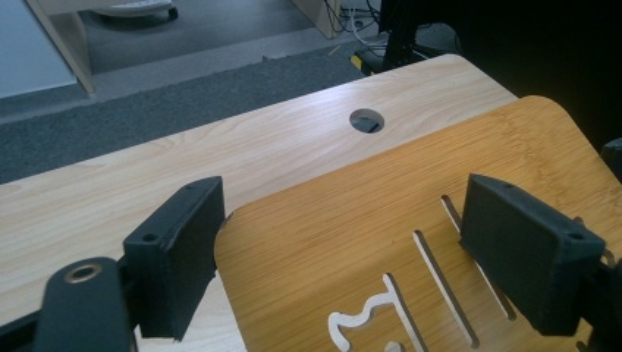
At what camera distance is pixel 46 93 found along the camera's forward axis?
4.088ft

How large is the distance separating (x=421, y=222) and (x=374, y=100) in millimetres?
409

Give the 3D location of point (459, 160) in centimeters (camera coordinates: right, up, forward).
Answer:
(4.6, 0.5, 9.8)

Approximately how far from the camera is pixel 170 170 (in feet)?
1.24

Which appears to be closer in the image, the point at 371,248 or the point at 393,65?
the point at 371,248

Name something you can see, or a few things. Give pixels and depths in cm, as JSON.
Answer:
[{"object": "flat bamboo board", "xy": [367, 235], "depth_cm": 8.8}]

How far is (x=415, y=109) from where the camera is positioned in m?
0.47

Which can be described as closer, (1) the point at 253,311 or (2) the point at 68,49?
(1) the point at 253,311

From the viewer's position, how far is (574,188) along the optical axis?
10.0 centimetres

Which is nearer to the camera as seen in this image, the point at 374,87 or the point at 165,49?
the point at 374,87

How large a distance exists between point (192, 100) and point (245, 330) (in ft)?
4.53

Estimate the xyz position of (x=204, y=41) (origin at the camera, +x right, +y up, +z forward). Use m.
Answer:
(-0.539, 0.672, 1.591)

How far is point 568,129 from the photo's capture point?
0.352ft

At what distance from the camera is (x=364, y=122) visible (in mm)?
446

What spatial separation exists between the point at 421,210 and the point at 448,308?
0.03 metres

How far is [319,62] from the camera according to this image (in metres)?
1.53

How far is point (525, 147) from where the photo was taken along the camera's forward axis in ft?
0.34

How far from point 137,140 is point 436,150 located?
129.4 cm
